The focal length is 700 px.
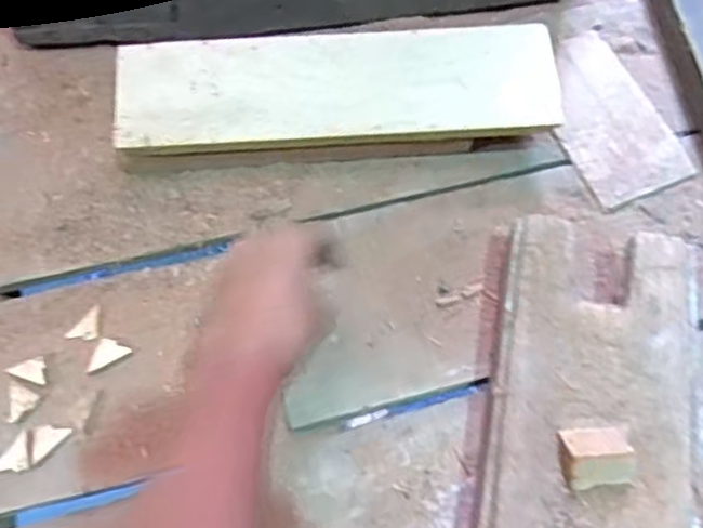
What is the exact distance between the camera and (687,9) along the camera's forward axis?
715 mm

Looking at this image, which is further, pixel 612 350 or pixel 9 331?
pixel 9 331

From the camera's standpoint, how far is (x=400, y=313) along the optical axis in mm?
607

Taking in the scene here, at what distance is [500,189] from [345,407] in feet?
0.85

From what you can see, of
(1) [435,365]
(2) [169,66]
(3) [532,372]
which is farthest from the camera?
(2) [169,66]

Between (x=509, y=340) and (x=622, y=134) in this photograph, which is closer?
(x=509, y=340)

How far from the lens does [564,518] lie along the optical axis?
46.9 centimetres

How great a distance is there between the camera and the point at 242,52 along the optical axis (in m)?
0.65

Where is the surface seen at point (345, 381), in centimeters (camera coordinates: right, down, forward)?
(-0.5, 9.5, 57.2)

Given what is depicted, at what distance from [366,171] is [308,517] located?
0.32m

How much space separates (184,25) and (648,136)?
476mm

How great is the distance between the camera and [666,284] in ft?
1.81

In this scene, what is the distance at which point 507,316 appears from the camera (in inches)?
21.44

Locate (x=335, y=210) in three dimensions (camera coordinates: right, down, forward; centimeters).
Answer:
(-1.5, -5.0, 65.1)

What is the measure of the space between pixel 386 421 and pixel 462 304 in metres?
0.12

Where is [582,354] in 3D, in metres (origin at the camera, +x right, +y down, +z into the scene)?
(0.172, 0.067, 0.525)

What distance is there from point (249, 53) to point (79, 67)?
201mm

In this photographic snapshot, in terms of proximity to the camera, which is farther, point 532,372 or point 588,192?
point 588,192

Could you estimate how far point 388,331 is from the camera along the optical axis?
599 mm

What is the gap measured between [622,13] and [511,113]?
0.24 metres

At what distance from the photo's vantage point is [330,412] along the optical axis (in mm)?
566

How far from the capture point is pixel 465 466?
54.7cm

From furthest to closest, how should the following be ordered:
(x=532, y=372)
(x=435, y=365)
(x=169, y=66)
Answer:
(x=169, y=66) > (x=435, y=365) > (x=532, y=372)
